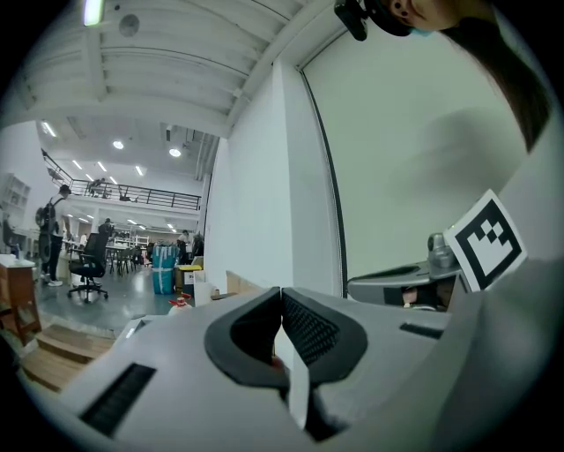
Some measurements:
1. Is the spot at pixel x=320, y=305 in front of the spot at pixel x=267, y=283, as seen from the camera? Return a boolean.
true
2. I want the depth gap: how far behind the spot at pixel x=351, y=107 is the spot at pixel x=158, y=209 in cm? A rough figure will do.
approx. 397 cm
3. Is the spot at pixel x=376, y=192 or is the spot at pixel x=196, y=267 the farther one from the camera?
the spot at pixel x=196, y=267
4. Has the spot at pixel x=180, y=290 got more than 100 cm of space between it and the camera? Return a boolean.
true
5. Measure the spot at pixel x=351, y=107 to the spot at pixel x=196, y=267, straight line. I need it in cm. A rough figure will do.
approx. 292 cm
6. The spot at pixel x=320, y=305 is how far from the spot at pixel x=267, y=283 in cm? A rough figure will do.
approx. 39 cm
